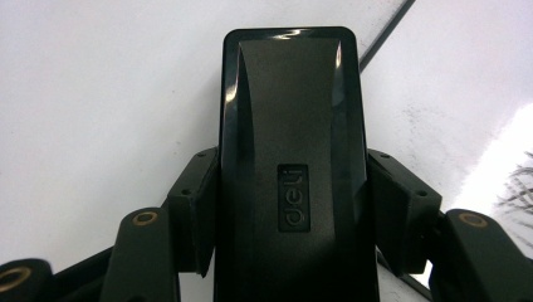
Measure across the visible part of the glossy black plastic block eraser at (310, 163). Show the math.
Physical size ≈ 4.2 cm
Opposite edges: (221, 165), (365, 163)
Apparent size = √((365 − 221)² + (165 − 163)²) = 144 px
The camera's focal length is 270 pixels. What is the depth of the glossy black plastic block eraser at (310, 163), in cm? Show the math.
Distance = focal length × physical size / apparent size = 270 × 4.2 / 144 = 7.9 cm
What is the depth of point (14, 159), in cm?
14.6
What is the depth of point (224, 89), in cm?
8.7
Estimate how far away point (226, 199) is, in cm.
7.7
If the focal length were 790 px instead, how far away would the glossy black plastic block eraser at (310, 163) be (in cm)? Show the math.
Distance = focal length × physical size / apparent size = 790 × 4.2 / 144 = 23.0 cm
